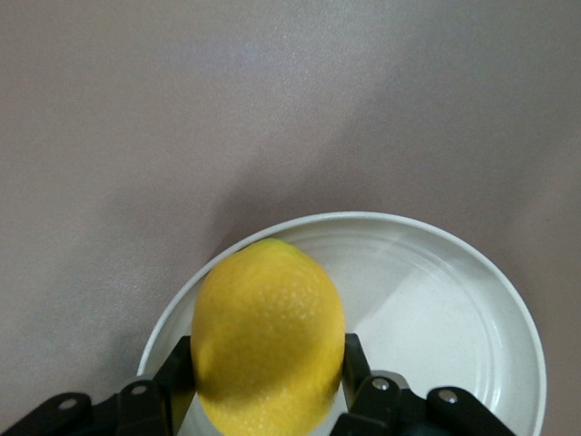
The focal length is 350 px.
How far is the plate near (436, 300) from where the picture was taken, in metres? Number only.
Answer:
0.184
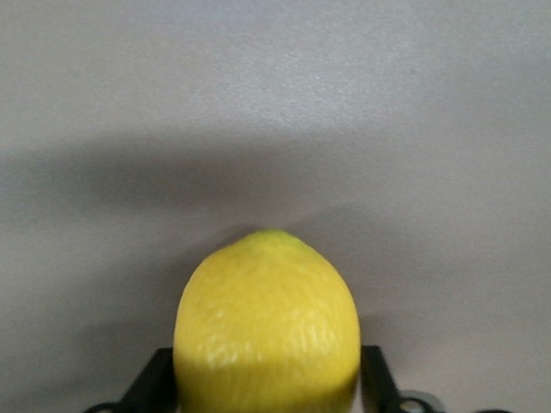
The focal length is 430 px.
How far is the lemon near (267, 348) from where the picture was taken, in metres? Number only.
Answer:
0.121
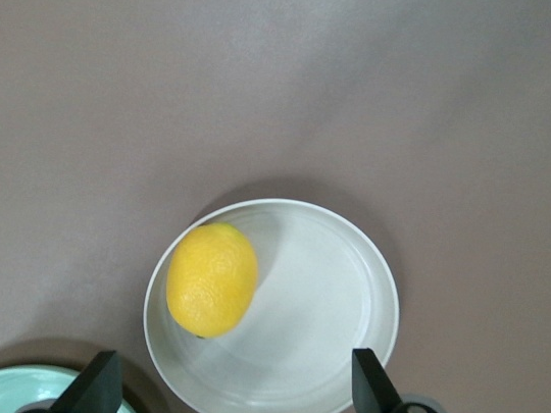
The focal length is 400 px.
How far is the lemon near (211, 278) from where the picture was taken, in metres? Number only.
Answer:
0.264
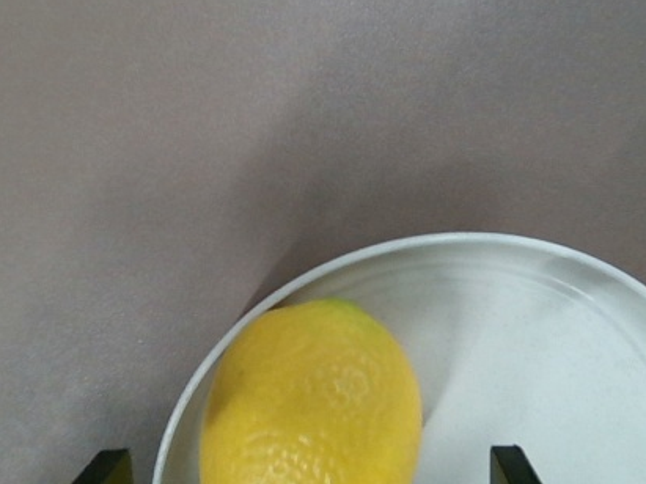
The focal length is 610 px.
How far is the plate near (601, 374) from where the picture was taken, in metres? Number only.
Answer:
0.211
